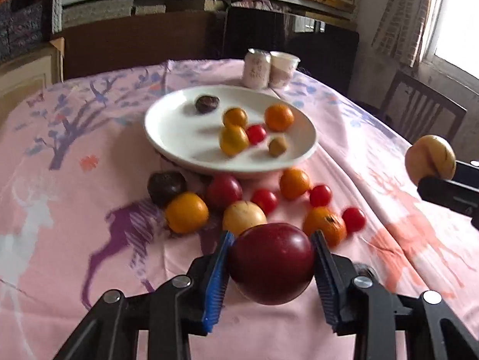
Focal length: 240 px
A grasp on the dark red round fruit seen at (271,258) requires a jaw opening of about 4 centimetres.
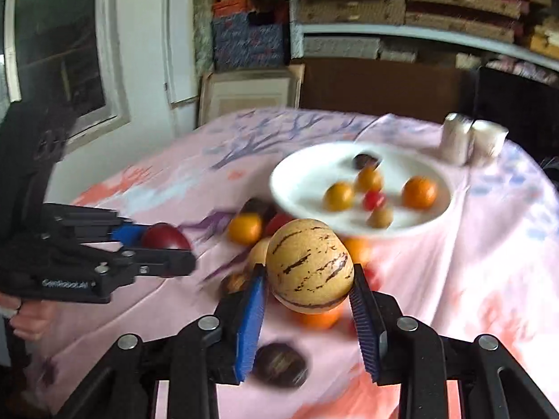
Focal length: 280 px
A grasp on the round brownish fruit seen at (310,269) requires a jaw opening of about 3 centimetres.
